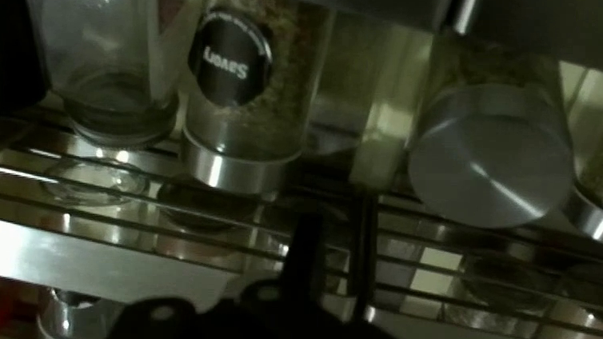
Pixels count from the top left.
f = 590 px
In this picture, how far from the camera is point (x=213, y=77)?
The depth of point (x=213, y=77) is 7.4 inches.
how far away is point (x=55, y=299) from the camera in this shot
The range from the camera to point (x=55, y=299) is 10.8 inches.
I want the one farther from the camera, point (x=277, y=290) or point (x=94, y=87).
In this photo, of point (x=277, y=290) and point (x=94, y=87), the more distant one is point (x=94, y=87).
